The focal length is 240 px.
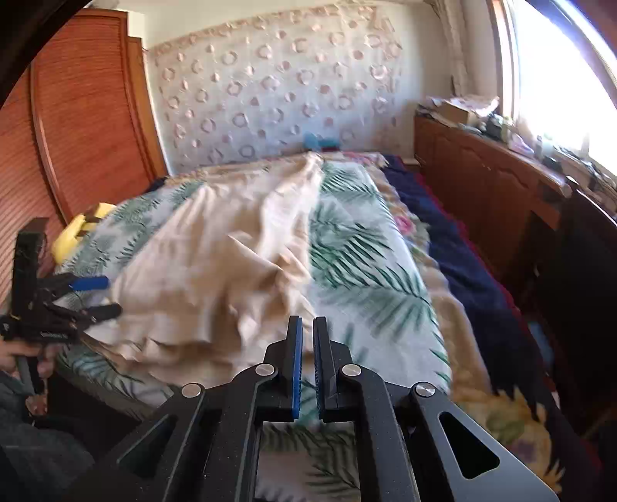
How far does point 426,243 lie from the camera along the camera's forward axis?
735 mm

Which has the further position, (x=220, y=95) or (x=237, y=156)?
(x=237, y=156)

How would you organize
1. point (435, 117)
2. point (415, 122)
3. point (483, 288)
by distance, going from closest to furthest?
point (483, 288) < point (435, 117) < point (415, 122)

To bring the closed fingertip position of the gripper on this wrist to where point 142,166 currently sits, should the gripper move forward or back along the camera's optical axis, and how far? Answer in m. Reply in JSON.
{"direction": "forward", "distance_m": 0.983}

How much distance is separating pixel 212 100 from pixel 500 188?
7.363 feet

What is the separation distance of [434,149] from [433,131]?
150mm

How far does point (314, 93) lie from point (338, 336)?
6.833ft

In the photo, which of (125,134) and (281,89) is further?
(281,89)

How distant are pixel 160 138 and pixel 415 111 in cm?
241.0

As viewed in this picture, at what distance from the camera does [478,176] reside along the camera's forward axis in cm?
107.3

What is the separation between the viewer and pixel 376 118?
1.756 metres

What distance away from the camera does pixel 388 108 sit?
5.517ft

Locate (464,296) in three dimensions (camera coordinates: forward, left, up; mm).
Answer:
(555, -429, -90)

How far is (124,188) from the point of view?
0.985 m

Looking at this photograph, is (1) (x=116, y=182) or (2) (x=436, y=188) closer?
(1) (x=116, y=182)

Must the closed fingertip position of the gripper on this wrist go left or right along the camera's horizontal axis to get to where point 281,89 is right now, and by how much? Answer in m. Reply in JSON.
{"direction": "left", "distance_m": 0.226}

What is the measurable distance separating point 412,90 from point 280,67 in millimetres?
1137

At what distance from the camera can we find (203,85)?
1.528 metres

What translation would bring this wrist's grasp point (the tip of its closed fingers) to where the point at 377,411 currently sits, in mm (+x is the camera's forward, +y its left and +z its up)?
(-73, -18, -5)

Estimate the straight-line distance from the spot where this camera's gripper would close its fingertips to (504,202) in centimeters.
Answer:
130.1

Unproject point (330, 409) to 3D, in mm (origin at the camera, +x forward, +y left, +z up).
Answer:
(64, -7, -45)

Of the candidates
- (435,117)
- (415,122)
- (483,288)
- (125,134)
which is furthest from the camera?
(415,122)

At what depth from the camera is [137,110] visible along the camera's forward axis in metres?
0.947

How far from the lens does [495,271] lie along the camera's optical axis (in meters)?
1.047

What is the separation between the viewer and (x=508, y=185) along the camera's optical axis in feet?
2.745

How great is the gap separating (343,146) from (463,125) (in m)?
1.080

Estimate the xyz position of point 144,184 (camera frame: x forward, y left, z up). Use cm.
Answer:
(115.0, 99.5, 47.7)
